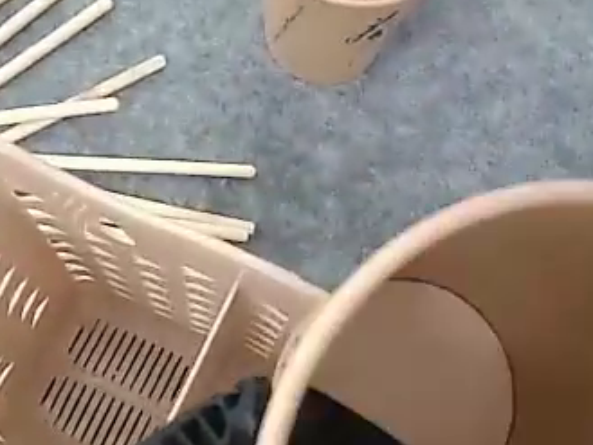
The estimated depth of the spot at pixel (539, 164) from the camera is 0.373 meters.
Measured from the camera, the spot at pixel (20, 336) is 0.299 meters away.
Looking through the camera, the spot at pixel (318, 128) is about 0.369 meters away.
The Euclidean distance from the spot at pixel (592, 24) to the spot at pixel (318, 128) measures 0.144 meters.
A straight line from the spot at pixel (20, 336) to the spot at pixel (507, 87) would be 0.239 meters long.
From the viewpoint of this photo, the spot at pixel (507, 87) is 0.383 meters away.
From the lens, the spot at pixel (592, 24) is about 0.396 meters away.
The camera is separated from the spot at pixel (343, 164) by 0.366 meters.
